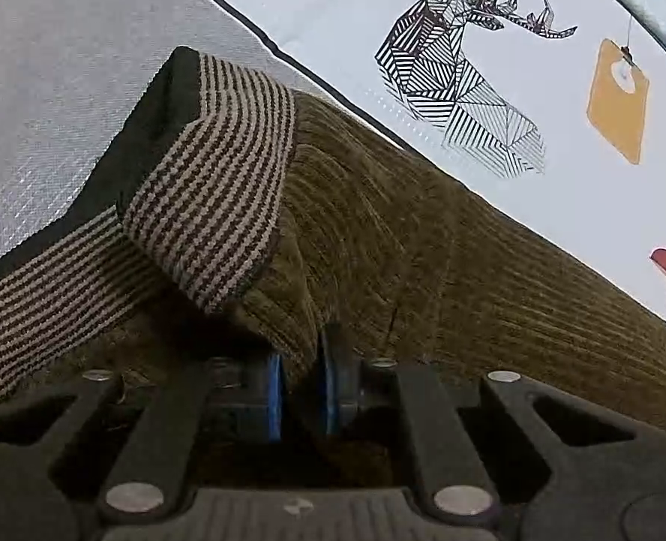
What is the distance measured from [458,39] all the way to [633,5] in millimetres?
270

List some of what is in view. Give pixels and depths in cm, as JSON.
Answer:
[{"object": "deer", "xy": [459, 50], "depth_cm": 32.3}]

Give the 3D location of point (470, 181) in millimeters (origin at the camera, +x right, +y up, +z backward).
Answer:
(74, 46, -291)

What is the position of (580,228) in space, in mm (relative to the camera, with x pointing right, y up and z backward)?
(152, 22, -318)

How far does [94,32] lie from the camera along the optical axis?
23.1 centimetres

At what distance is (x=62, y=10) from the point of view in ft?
0.744

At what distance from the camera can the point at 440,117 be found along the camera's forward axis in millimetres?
299

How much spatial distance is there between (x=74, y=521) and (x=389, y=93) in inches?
10.65

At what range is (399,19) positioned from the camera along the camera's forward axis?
31.0cm

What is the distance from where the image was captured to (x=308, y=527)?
60 millimetres

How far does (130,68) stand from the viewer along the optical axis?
0.233 meters

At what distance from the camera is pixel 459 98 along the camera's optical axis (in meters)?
0.309

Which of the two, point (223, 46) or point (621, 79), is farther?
point (621, 79)

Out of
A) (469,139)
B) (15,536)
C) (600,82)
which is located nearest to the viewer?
(15,536)

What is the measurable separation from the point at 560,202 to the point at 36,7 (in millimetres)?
310

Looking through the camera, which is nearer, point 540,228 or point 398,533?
point 398,533

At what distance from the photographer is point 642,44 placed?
43.2cm

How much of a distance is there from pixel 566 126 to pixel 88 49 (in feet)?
0.967
